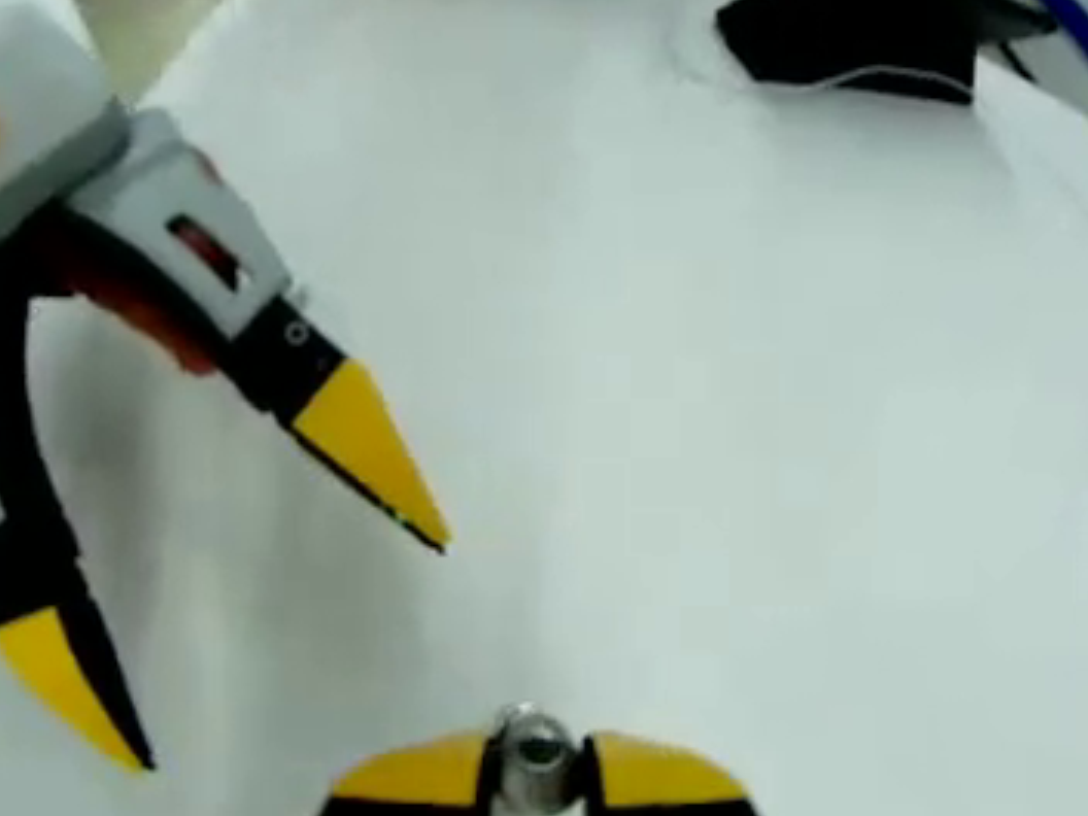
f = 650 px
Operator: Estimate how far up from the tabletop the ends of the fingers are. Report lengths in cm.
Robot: 7.6
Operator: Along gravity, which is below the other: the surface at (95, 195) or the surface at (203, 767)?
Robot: surface at (203, 767)
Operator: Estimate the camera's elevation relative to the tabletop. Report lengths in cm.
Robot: 21.5
